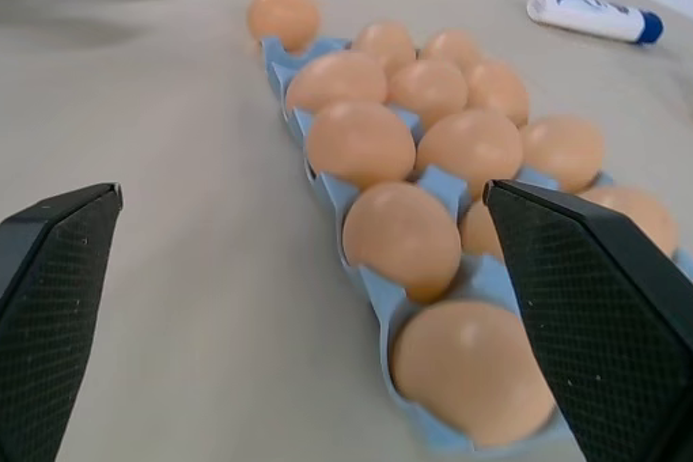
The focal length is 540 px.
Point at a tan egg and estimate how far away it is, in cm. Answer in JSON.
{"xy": [474, 144], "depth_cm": 23.5}
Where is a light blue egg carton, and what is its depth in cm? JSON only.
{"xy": [481, 279], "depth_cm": 18.8}
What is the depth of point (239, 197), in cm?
24.3
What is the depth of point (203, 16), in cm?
39.2
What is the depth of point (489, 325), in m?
0.162
